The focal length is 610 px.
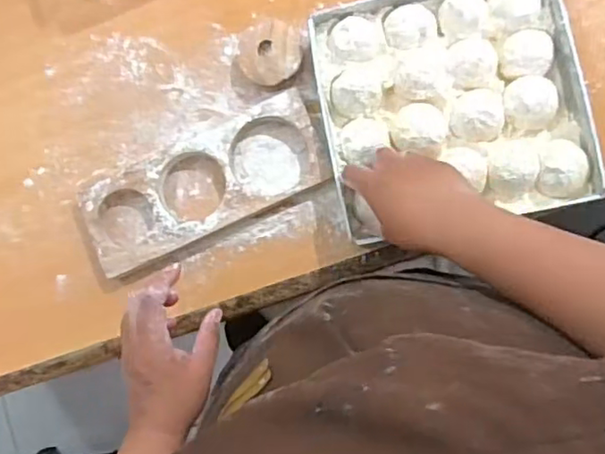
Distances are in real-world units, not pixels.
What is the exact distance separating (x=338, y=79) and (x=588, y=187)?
9.68 inches

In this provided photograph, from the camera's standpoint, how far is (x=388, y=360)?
261mm

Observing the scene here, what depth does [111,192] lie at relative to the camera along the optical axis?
60.2 cm

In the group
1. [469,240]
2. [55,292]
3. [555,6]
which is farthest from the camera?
[55,292]

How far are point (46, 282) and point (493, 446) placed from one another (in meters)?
0.532

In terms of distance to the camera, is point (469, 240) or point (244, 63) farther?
point (244, 63)

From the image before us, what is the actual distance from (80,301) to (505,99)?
45.9cm

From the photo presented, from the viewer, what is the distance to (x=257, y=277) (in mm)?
600

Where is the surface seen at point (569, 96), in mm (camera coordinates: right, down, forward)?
(241, -118, 557)

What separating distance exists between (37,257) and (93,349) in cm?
11.2

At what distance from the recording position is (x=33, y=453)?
1371 mm

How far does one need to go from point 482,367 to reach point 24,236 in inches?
20.96

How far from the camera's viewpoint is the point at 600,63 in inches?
22.76

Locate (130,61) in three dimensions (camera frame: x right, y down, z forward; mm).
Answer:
(-182, -174, 636)

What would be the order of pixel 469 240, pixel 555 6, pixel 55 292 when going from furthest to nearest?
pixel 55 292, pixel 555 6, pixel 469 240

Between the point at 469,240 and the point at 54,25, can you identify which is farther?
the point at 54,25

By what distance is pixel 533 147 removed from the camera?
55.8cm

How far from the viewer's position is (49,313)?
24.36 inches

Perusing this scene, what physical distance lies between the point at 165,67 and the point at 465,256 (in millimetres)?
367

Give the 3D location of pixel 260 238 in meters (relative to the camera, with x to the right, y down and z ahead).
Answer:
(-0.042, 0.011, 0.602)

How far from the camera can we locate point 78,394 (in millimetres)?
1409

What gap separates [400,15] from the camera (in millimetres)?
574

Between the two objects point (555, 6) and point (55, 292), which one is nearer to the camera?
point (555, 6)
